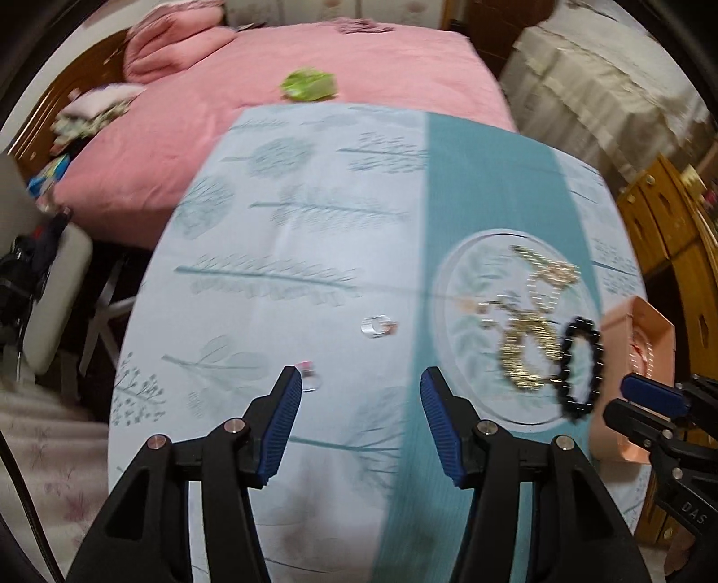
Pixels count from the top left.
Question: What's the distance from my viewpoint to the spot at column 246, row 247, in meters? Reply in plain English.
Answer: Along the camera's viewing axis, the spot at column 246, row 247 is 0.249 meters out.

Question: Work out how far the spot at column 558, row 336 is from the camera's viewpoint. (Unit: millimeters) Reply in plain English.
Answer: The camera sees the spot at column 558, row 336 at a depth of 215 millimeters.

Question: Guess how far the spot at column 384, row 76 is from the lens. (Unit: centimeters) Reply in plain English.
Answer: The spot at column 384, row 76 lies at roughly 62.3 centimeters from the camera.

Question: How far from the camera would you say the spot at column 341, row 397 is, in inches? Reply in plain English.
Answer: The distance from the camera to the spot at column 341, row 397 is 7.9 inches.

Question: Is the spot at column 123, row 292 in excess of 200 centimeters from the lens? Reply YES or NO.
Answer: NO

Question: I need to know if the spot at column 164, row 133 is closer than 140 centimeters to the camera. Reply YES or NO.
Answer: YES

